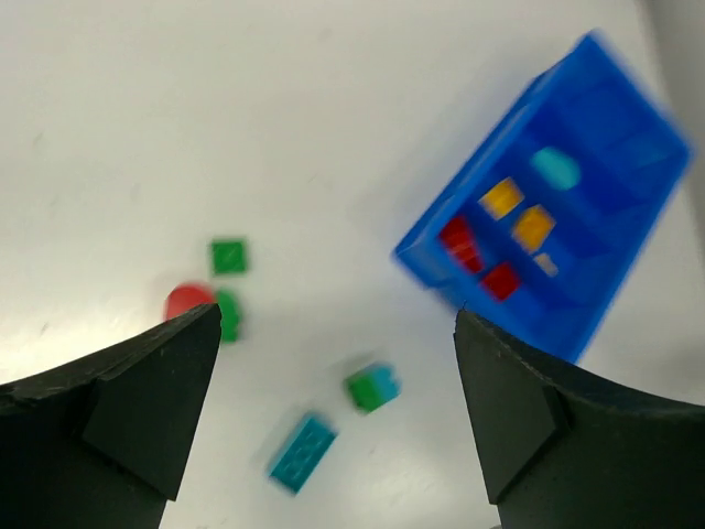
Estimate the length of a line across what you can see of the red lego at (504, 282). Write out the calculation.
True size ≈ 3.4 cm
Opposite edges: (491, 270), (513, 291)
Size in pixels = sqrt((513 - 491)^2 + (291 - 270)^2) = 30 px
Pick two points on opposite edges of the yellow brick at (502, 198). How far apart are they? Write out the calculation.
True size ≈ 3.3 cm
Opposite edges: (492, 187), (511, 209)
Size in pixels = sqrt((511 - 492)^2 + (209 - 187)^2) = 29 px
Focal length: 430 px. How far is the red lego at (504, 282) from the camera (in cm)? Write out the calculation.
Depth = focal length * true size / size in pixels = 430 * 3.4 / 30 = 48.7 cm
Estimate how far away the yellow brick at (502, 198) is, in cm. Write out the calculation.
Depth = focal length * true size / size in pixels = 430 * 3.3 / 29 = 48.9 cm
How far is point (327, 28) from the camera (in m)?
0.479
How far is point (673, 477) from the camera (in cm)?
5.2
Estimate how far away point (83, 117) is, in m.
0.384
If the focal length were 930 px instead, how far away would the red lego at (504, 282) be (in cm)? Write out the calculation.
Depth = focal length * true size / size in pixels = 930 * 3.4 / 30 = 105.4 cm
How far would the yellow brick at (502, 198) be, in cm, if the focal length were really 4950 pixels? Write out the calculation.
Depth = focal length * true size / size in pixels = 4950 * 3.3 / 29 = 563.3 cm
